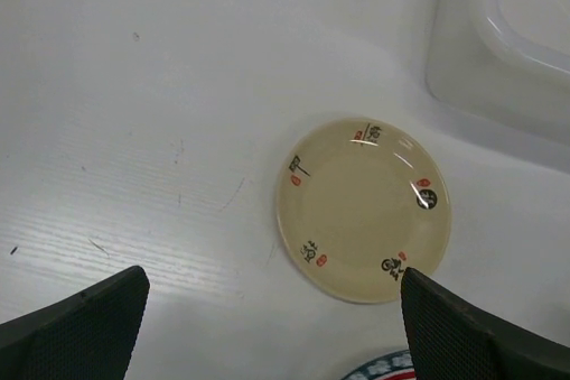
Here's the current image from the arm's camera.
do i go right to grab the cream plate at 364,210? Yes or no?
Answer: yes
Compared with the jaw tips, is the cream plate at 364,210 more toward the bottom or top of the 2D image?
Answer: top
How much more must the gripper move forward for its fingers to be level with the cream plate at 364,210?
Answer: 0.161 m
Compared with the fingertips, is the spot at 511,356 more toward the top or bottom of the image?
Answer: bottom
